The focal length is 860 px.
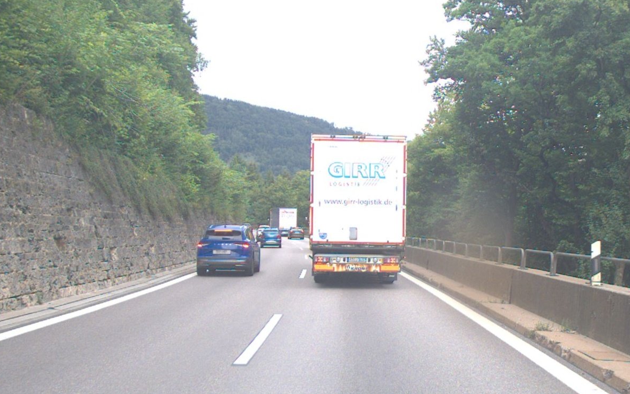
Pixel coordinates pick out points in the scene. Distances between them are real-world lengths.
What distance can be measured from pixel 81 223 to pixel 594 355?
13839 mm

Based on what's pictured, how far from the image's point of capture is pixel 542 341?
12077 mm

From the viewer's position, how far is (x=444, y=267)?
28457 millimetres

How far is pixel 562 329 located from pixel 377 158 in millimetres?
10057

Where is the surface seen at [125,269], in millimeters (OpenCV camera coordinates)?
(-5146, 1882, 23802)

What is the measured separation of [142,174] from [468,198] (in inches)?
1079

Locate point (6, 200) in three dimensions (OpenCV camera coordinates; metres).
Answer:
(-5.69, 0.08, 16.32)

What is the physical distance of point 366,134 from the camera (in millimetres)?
22238

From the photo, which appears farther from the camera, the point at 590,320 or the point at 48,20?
the point at 48,20

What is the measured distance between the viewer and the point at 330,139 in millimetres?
22335

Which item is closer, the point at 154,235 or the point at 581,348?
the point at 581,348

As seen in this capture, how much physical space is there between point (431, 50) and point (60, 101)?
29910 mm

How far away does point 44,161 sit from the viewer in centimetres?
1909

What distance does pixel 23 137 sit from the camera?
712 inches

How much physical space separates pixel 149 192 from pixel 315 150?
28.2 ft

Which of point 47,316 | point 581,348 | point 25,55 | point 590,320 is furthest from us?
point 25,55

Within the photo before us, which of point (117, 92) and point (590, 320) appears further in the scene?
point (117, 92)

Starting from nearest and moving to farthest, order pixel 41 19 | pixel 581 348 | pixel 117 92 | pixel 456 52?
1. pixel 581 348
2. pixel 41 19
3. pixel 117 92
4. pixel 456 52

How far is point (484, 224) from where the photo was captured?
178 feet

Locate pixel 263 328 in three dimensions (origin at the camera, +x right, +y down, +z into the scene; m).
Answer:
(-0.81, 1.99, 13.62)

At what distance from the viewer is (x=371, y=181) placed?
2213 cm

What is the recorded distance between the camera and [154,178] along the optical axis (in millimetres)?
30160

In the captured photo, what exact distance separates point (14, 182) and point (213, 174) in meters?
30.0
